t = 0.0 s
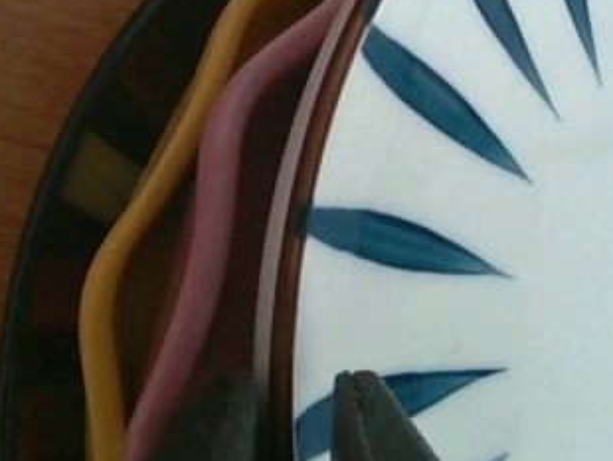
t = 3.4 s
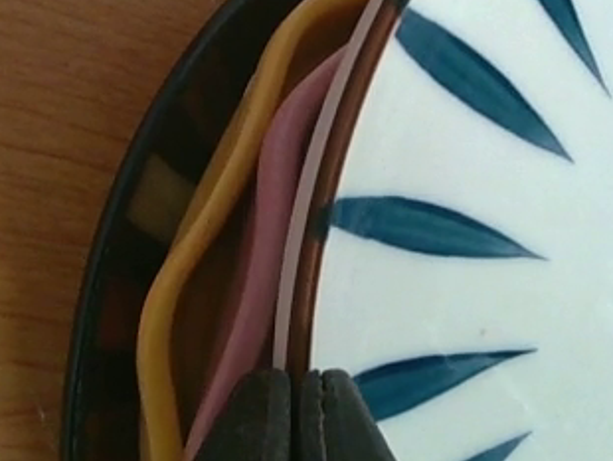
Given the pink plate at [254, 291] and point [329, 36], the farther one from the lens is point [329, 36].
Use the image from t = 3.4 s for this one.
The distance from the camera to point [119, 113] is 5.9 in.
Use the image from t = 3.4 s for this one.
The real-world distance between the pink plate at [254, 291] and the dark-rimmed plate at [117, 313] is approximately 1.1 in.
